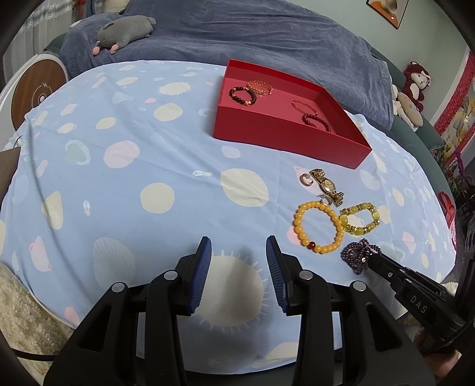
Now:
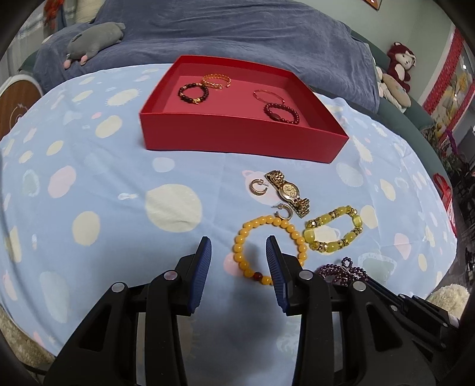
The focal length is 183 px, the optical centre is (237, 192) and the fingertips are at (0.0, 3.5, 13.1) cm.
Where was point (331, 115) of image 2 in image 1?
[357, 129]
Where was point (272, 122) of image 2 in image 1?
[314, 129]
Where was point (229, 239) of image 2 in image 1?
[290, 216]
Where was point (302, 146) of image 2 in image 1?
[335, 152]
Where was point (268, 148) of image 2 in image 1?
[309, 150]
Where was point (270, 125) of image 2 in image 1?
[312, 131]
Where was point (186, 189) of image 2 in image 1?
[253, 174]
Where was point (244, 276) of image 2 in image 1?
[301, 245]
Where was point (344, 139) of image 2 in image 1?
[368, 150]
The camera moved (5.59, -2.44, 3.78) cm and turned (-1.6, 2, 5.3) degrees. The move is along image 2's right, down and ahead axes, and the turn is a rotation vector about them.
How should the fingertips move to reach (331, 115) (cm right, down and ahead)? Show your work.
Same point in image 1: (357, 129)
Lens distortion: too large to triangulate
Depth: about 22.1 cm
Right of the camera: about 13.5 cm
Down from the camera: about -11.1 cm
From the fingertips = (right, down, depth) - fingertips = (13.5, -11.1, 22.1) - (0.0, 3.5, 13.1) = (13.5, -14.6, 9.0) cm
Between the fingers? no
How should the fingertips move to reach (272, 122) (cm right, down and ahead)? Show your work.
Same point in image 1: (314, 129)
Lens distortion: too large to triangulate
Depth: about 17.0 cm
Right of the camera: about 3.5 cm
Down from the camera: about -7.0 cm
From the fingertips = (right, down, depth) - fingertips = (3.5, -7.0, 17.0) - (0.0, 3.5, 13.1) = (3.5, -10.5, 3.9) cm
Between the fingers? no
